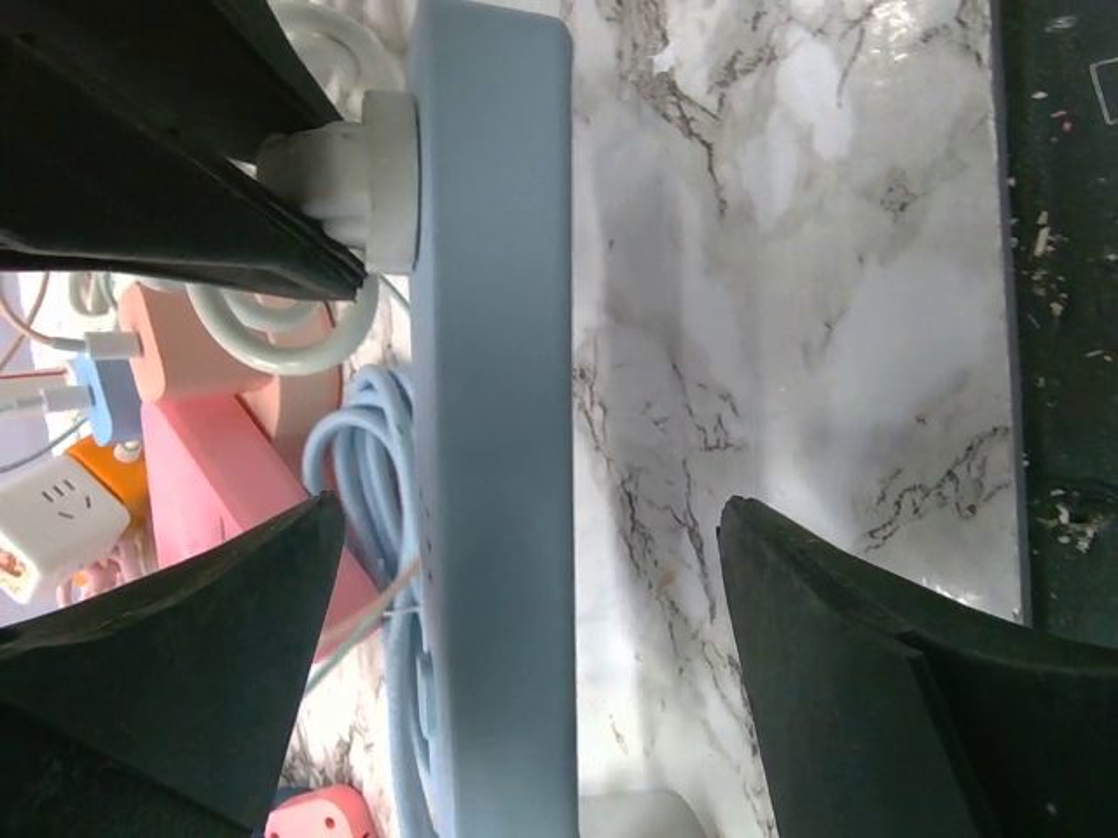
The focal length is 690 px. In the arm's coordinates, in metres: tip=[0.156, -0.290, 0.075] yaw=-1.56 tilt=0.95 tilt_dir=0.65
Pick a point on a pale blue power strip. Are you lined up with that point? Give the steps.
Pale blue power strip: at (486, 65)
Where the gripper would land, going straight down: (679, 465)
Error right in the picture ≈ 0.010 m, after correcting for the viewing angle (in raw pixels, the point is left of the landing spot)
Error up in the picture ≈ 0.083 m
Picture right, in the arm's axes = (cos(yaw), sin(yaw)) = (cos(-1.56), sin(-1.56)) = (0.011, -1.000)
Picture up, in the arm's axes = (-sin(yaw), cos(yaw)) = (1.000, 0.011)
Move = error right · picture right + error up · picture up = 0.010 · (0.011, -1.000) + 0.083 · (1.000, 0.011) = (0.083, -0.009) m
Target = tip + move = (0.156, -0.290) + (0.083, -0.009) = (0.239, -0.299) m
Distance to move = √(0.083² + (-0.009)²) = 0.083 m
Lined up (within 0.02 m)? 0.083 ≥ 0.02, so no
